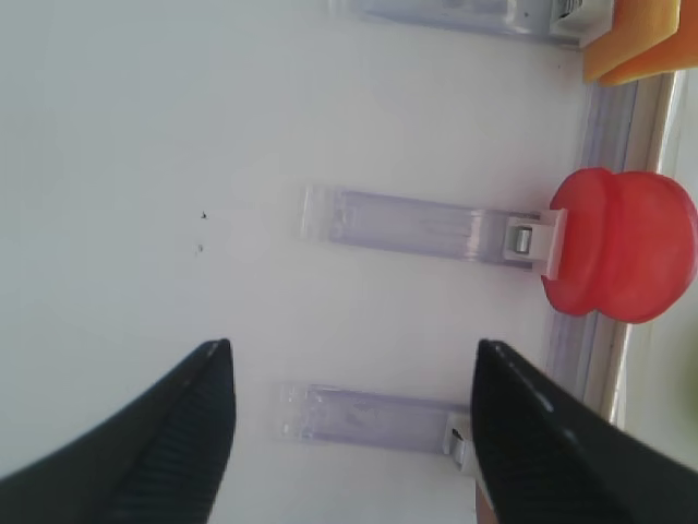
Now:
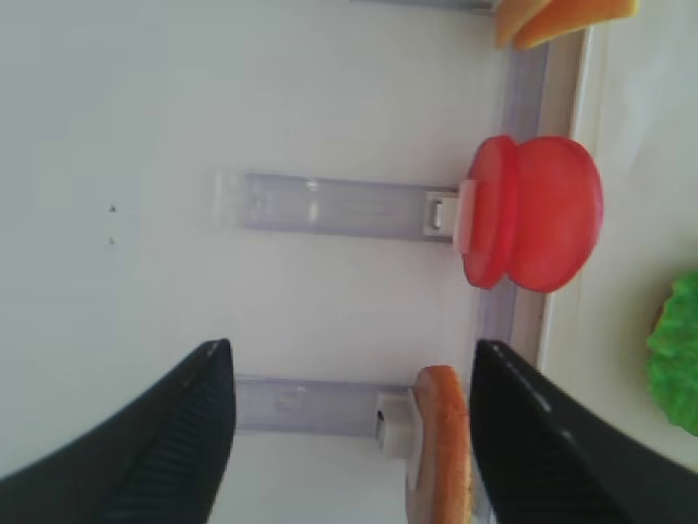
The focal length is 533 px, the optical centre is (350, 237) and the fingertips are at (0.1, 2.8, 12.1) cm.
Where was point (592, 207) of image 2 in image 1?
[691, 242]
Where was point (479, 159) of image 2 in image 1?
[568, 189]
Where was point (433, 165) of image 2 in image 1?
[514, 192]
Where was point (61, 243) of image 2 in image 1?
[151, 247]
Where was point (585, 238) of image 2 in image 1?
[681, 272]
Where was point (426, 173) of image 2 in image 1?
[507, 199]
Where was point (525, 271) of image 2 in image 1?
[613, 301]
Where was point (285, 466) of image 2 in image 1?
[354, 478]
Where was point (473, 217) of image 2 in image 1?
[563, 245]
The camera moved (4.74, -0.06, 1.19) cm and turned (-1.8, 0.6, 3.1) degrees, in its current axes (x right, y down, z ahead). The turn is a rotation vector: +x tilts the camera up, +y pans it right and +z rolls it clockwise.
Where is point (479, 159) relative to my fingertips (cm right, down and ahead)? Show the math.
In image 1: (568, 189)
Lens distortion: small
With the camera's turn undone = (568, 189) rotated by (1.8, -0.6, -3.1) degrees = (559, 161)
Disparity in x = 559 - 479 = 80 px
Pixels from centre = 559 - 350 = 209 px
Depth = (focal length · move right - pixels from centre · move ahead) / disparity = (533 · 4.74 - 209 · 1.19) / 80 = (2526.42 - 248.71) / 80 = 2277.71 / 80 = 28.5 cm
Right of the camera = (x - centre x) · depth / focal length = (479 - 350) · 28.5 / 533 = 6.9 cm
Down from the camera = (y - centre y) · depth / focal length = (159 - 237) · 28.5 / 533 = -4.2 cm
Offset = (right, down, depth) - fingertips = (6.9, -4.2, 28.5) - (0.1, 2.8, 12.1) = (6.8, -7.0, 16.4) cm
If I closed now, would that point be between the fingertips? no
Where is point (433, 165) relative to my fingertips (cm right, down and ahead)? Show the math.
In image 1: (514, 192)
Lens distortion: small
With the camera's turn undone = (514, 192) rotated by (1.8, -0.6, -3.1) degrees = (505, 167)
Disparity in x = 505 - 433 = 72 px
Pixels from centre = 505 - 350 = 155 px
Depth = (focal length · move right - pixels from centre · move ahead) / disparity = (533 · 4.74 - 155 · 1.19) / 72 = (2526.42 - 184.45) / 72 = 2341.97 / 72 = 32.5 cm
Right of the camera = (x - centre x) · depth / focal length = (433 - 350) · 32.5 / 533 = 5.1 cm
Down from the camera = (y - centre y) · depth / focal length = (165 - 237) · 32.5 / 533 = -4.4 cm
Offset = (right, down, depth) - fingertips = (5.1, -4.4, 32.5) - (0.1, 2.8, 12.1) = (5.0, -7.2, 20.4) cm
If I closed now, would that point be between the fingertips? no
